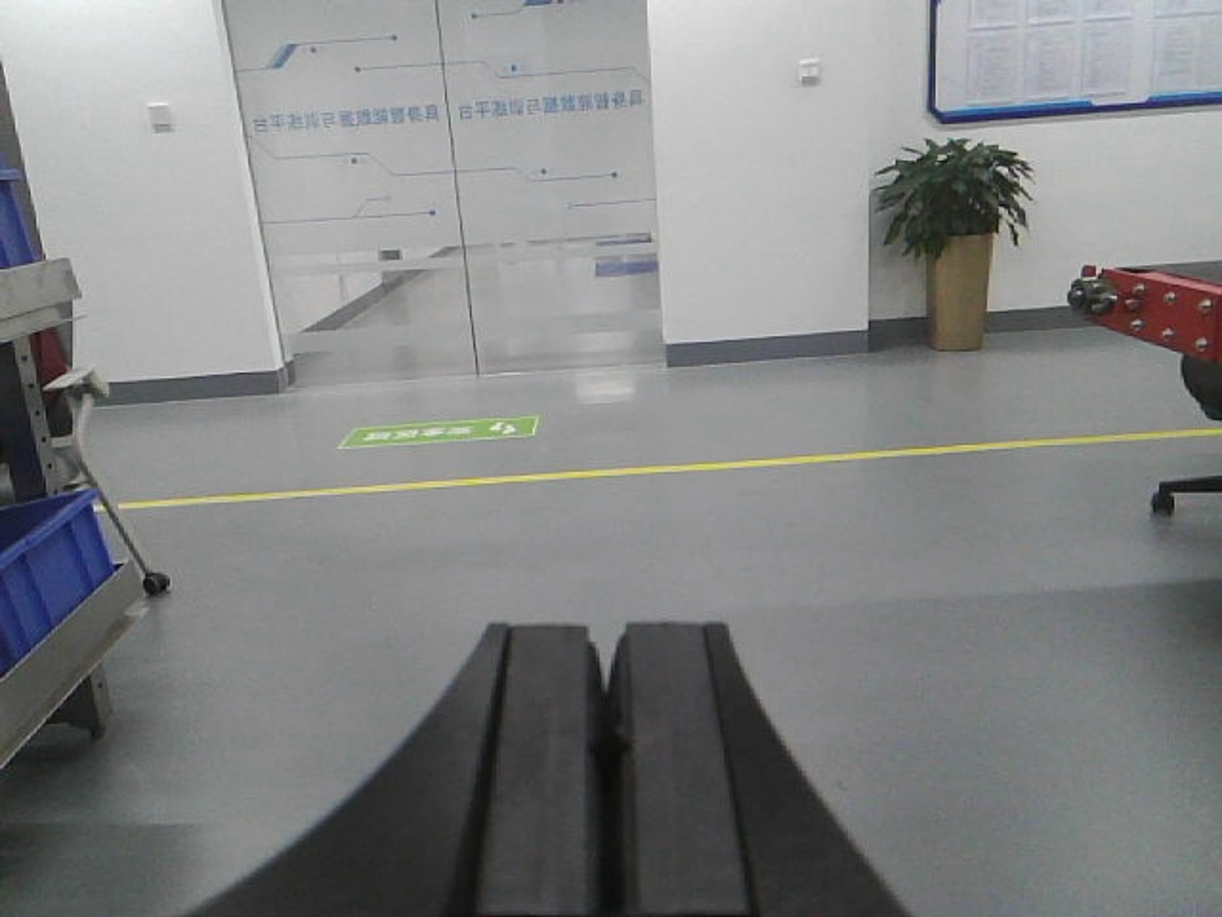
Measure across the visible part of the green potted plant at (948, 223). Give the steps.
Actual size ≈ 92.0 cm
Edges: (932, 345), (960, 137)
Apparent size = √((960 − 932)² + (345 − 137)²) = 210 px
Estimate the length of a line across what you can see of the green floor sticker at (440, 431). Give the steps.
Actual size ≈ 73.9 cm
Edges: (344, 438), (540, 425)
Apparent size = √((540 − 344)² + (438 − 425)²) = 196 px
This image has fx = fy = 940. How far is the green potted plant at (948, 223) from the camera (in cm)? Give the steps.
Distance = focal length × actual size / apparent size = 940 × 92.0 / 210 = 411.8 cm
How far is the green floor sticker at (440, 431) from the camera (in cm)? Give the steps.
Distance = focal length × actual size / apparent size = 940 × 73.9 / 196 = 354.4 cm
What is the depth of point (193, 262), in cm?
408.8
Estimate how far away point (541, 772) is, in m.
0.093
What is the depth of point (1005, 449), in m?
2.946
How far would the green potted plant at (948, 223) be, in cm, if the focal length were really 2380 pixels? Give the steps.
Distance = focal length × actual size / apparent size = 2380 × 92.0 / 210 = 1042.7 cm
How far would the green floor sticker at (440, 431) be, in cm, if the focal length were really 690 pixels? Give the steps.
Distance = focal length × actual size / apparent size = 690 × 73.9 / 196 = 260.2 cm
